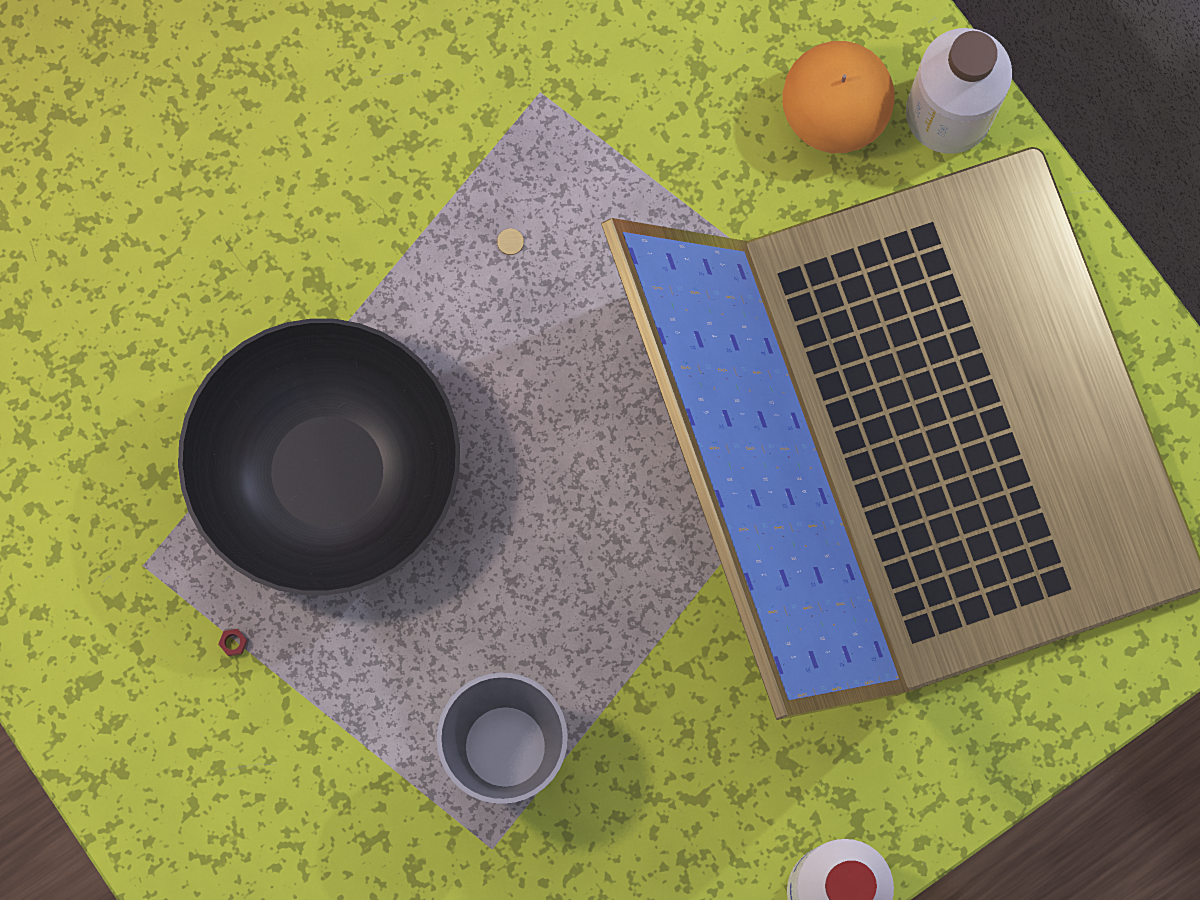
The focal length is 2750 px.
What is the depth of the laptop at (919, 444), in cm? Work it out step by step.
Physical size ≈ 31.9 cm
Edges: (837, 211), (996, 661)
Size in pixels = √((996 − 837)² + (661 − 211)²) = 477 px
Distance = focal length × physical size / size in pixels = 2750 × 31.9 / 477 = 183.9 cm
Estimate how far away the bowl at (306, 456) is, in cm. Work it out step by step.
Physical size ≈ 18.1 cm
Edges: (178, 456), (459, 456)
Size in pixels = 459 − 178 = 281 px
Distance = focal length × physical size / size in pixels = 2750 × 18.1 / 281 = 177.1 cm
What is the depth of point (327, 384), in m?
1.825
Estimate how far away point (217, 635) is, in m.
1.806
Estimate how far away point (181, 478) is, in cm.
176.4
